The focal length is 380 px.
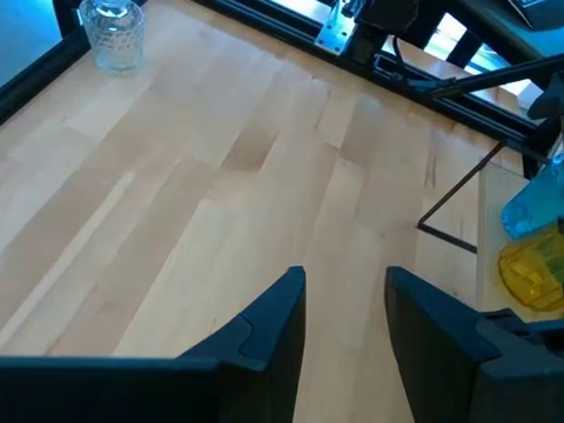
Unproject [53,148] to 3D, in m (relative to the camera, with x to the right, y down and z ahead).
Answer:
(-0.264, -0.073, 0.459)

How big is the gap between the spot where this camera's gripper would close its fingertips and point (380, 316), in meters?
0.36

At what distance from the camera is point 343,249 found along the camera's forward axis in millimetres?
479

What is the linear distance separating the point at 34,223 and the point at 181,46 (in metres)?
0.35

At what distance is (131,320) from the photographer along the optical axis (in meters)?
0.38

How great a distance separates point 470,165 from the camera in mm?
627

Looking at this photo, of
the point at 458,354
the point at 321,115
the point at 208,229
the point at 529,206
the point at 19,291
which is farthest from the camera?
the point at 321,115

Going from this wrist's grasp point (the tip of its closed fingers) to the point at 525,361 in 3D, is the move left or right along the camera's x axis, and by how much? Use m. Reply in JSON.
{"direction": "right", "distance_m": 0.019}

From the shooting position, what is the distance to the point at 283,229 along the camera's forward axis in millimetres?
473

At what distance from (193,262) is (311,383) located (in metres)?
0.18

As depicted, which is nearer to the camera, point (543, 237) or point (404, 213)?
point (543, 237)

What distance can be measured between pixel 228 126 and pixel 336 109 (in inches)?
7.29

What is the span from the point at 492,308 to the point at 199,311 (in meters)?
0.28

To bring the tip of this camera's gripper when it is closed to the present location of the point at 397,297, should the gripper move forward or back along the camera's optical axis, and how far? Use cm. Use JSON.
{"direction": "back", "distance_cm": 1.8}

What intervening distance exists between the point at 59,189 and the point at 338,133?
37.9 cm

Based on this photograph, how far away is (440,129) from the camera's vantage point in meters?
0.66

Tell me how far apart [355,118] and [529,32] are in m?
0.53

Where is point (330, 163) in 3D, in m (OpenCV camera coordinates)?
(0.071, -0.069, 0.549)

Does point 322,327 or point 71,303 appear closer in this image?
point 71,303

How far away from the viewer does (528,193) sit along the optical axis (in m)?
0.34

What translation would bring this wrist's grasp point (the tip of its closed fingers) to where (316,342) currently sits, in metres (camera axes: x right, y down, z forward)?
(0.020, 0.121, 0.299)

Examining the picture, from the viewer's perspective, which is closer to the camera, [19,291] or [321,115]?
[19,291]

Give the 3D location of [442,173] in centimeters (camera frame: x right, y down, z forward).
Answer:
(25.9, -6.2, 59.7)

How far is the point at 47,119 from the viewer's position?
0.48m

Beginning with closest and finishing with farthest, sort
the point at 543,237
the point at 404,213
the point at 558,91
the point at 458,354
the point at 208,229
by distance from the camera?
the point at 458,354
the point at 558,91
the point at 543,237
the point at 208,229
the point at 404,213

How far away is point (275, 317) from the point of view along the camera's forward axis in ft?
0.24

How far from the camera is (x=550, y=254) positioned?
0.29 m
